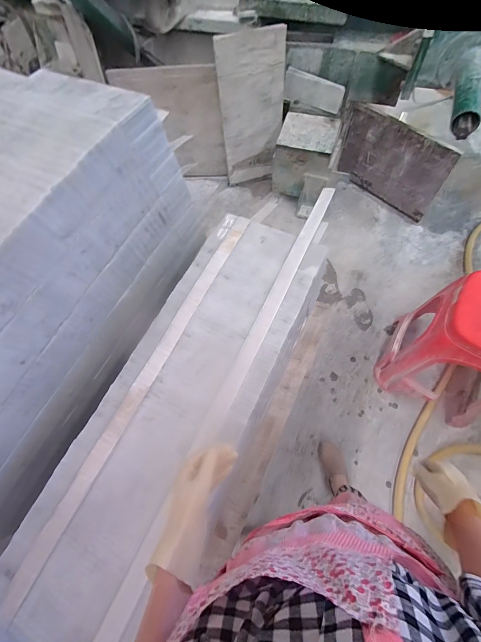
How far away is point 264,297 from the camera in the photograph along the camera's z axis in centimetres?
74.0

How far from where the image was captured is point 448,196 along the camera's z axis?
1.76 m

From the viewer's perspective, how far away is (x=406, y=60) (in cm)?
123.8

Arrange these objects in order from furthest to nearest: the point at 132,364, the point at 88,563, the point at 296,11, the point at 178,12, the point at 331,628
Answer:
the point at 178,12
the point at 296,11
the point at 132,364
the point at 88,563
the point at 331,628

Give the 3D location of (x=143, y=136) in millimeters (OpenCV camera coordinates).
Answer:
(-205, -389, 649)

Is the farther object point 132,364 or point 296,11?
point 296,11

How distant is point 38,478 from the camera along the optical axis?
2.425 feet

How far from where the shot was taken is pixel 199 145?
5.829ft

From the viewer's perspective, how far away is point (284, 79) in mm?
1491

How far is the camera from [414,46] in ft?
3.94

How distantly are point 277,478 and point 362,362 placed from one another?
601 mm

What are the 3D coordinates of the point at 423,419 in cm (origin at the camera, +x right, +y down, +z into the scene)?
(73.5, 39.6, 123.5)

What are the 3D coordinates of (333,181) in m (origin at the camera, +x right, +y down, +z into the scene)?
(0.476, -0.713, 1.570)

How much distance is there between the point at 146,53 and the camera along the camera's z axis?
1505mm

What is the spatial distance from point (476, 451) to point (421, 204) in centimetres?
116.5

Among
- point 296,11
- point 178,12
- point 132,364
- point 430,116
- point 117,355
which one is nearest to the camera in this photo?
point 132,364

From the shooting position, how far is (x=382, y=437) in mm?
1222

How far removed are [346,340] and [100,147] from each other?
118.5 centimetres

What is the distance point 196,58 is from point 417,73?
41.91 inches

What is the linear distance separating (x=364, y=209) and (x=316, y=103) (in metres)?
0.58

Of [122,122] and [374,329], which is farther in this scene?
[374,329]

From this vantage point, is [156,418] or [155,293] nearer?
[156,418]

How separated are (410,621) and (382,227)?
1754 mm
